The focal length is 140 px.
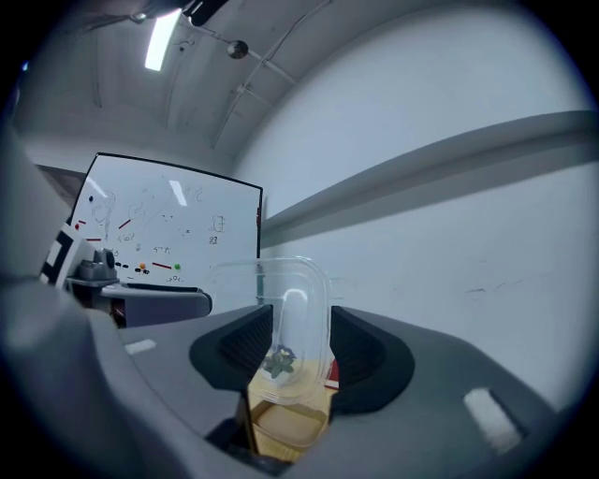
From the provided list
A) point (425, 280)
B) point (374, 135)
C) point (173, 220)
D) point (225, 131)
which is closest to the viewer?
point (425, 280)

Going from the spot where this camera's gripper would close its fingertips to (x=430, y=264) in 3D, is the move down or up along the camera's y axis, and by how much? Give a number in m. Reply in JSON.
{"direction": "down", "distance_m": 0.051}

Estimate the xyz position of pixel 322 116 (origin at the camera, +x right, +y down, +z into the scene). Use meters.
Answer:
(0.129, -0.736, 0.711)

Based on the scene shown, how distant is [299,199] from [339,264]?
0.399 metres

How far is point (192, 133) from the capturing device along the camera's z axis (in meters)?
1.754

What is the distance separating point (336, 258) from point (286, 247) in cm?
42.1

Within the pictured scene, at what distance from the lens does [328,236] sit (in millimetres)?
763

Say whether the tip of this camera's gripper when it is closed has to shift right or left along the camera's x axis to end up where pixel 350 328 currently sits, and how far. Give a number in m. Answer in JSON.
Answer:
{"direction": "right", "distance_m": 0.037}

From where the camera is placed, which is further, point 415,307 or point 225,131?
point 225,131

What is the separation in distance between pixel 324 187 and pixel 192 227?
2.346ft

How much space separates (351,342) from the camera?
7.3 centimetres

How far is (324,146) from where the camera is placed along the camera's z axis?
0.662 meters

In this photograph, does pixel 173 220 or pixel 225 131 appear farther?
pixel 225 131

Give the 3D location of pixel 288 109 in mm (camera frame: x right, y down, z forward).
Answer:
(-121, -1200, 1075)

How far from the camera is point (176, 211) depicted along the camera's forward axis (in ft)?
1.982

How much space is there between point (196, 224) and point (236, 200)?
0.288 m

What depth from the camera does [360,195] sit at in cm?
65.6

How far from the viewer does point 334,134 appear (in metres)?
0.620

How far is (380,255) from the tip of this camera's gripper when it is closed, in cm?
56.1

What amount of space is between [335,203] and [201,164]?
7.627 ft

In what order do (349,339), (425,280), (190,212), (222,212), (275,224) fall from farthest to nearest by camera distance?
1. (275,224)
2. (222,212)
3. (190,212)
4. (425,280)
5. (349,339)

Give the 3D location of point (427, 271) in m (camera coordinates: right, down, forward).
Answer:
(0.460, 0.132, 0.406)

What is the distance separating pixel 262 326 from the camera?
81 mm

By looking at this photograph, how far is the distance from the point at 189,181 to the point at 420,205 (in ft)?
3.831

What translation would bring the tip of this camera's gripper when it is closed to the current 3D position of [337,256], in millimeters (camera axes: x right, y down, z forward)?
(191, 55, 597)

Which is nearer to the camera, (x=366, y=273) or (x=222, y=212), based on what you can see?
(x=366, y=273)

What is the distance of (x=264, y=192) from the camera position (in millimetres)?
1069
